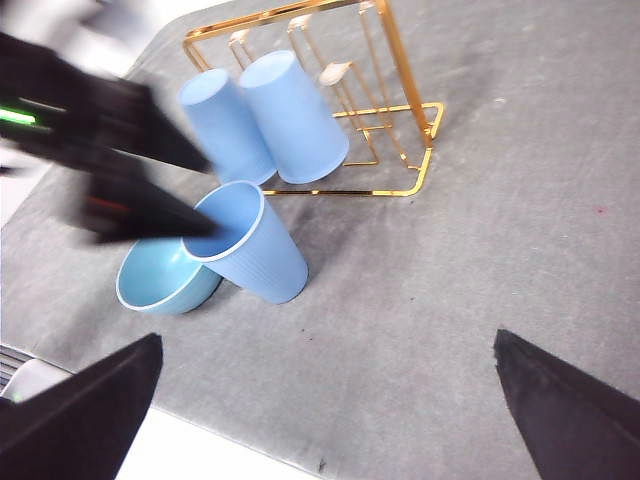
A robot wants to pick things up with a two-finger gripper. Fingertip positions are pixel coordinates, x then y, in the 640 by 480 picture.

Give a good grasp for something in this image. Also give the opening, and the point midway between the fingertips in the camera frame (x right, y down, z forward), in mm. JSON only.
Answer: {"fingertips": [[248, 123], [317, 68]], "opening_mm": 84, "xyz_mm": [-43, -136, 432]}

